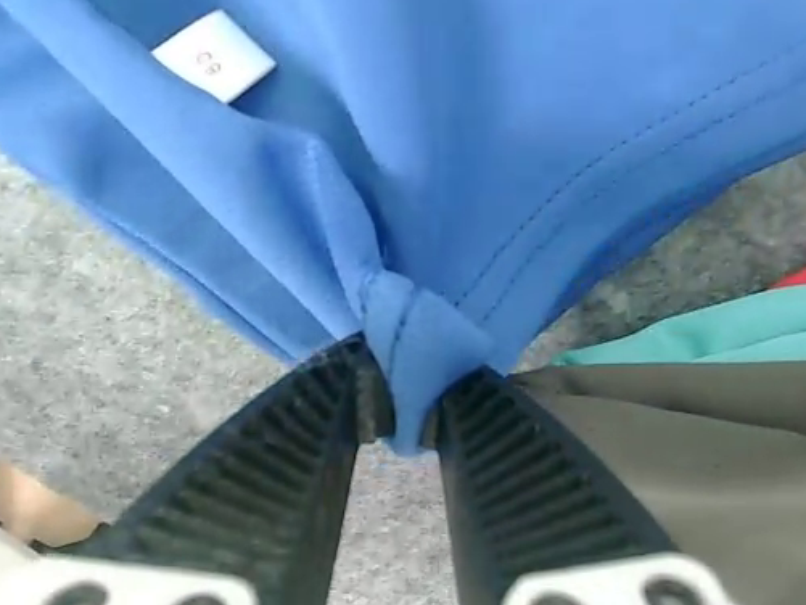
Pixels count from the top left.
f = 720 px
the small white tag depth from viewpoint (inches) = 6
the blue shirt distance from lens (inches) = 6
